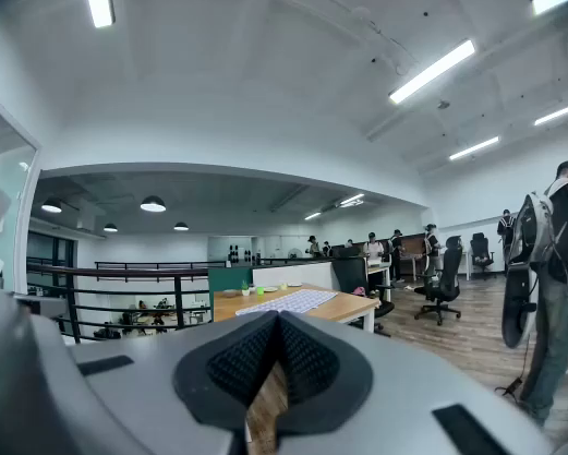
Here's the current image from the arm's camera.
I'm checking: the surface at 274,136 further than 1 meter from the camera?
(A) Yes (B) No
(A)
I'm checking: the towel at 286,302 further than 2 meters from the camera?
(A) Yes (B) No
(B)
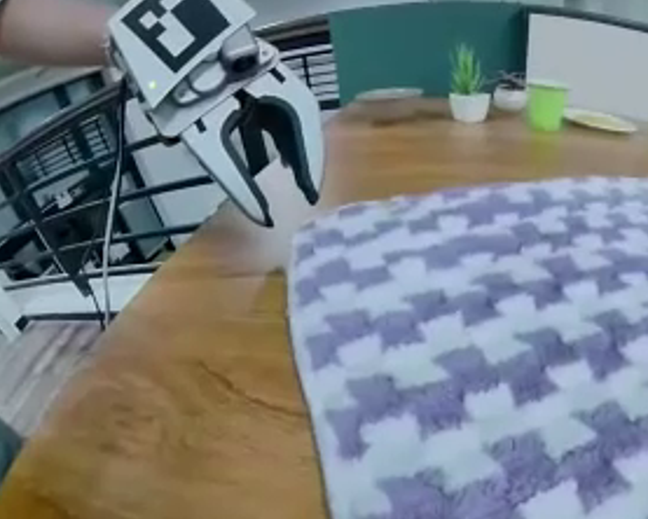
I'm checking: the surface at 366,489 further than 0.29 meters from the camera?
(A) Yes (B) No
(B)
I'm checking: the towel at 583,358 further than 0.06 meters from the camera?
(A) No (B) Yes
(B)
